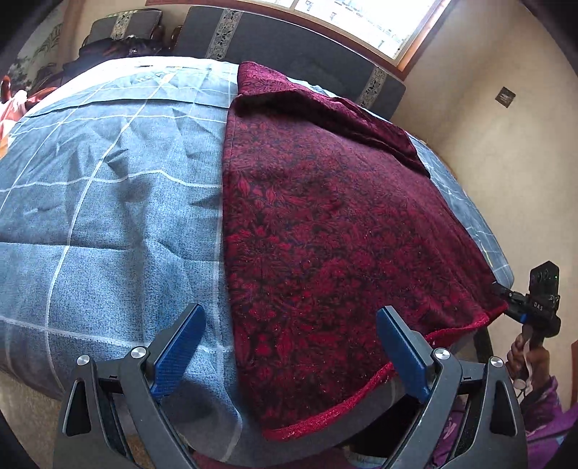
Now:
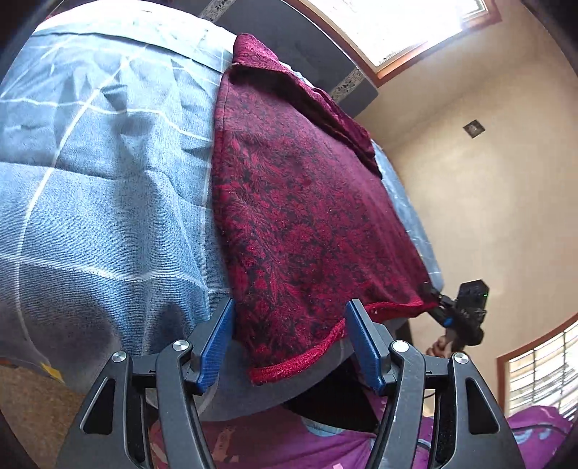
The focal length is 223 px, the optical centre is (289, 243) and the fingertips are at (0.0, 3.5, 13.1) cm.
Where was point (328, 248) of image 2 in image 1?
[370, 278]
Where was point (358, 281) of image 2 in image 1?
[411, 309]
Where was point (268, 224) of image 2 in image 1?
[288, 271]
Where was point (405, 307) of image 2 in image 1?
[468, 329]
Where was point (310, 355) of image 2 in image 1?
[332, 412]
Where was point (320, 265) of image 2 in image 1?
[360, 301]
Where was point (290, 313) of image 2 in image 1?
[315, 368]
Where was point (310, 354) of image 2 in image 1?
[333, 411]
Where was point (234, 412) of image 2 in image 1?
[262, 461]
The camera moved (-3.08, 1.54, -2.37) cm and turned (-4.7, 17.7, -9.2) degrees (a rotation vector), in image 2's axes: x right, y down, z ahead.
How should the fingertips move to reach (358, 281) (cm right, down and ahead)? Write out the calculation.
In image 1: (411, 309)
Lens distortion: too large to triangulate
Depth: about 21.8 cm
Right of the camera: about 7.0 cm
Down from the camera: about 3.8 cm
From the fingertips = (right, down, depth) - fingertips = (7.0, 3.8, 21.8) - (0.0, 3.5, 13.1) = (7.0, 0.3, 8.7) cm
If I closed now, would that point be between the fingertips? no
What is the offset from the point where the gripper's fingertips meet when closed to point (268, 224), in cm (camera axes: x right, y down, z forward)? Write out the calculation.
In image 1: (288, 271)
Lens distortion: small
Corrected for the turn = (288, 271) rotated by (4.7, -17.7, 9.2) degrees = (214, 247)
Parallax in x = 214 - 268 = -54 px
Pixels from centre = 214 - 289 = -75 px
Depth = (focal length * move right - pixels from centre * move ahead) / parallax = (223 * (-3.08) - (-75) * (-2.37)) / (-54) = (-686.84 - 177.75) / (-54) = -864.59 / (-54) = 16.0 cm
Right of the camera = (x - centre x) * depth / focal length = (268 - 289) * 16.0 / 223 = -1.5 cm
Down from the camera = (y - centre y) * depth / focal length = (224 - 243) * 16.0 / 223 = -1.4 cm
From the fingertips = (right, down, depth) - fingertips = (-1.5, -1.4, 16.0) - (0.0, 3.5, 13.1) = (-1.5, -4.9, 2.9) cm
If I closed now, would that point be between the fingertips? no
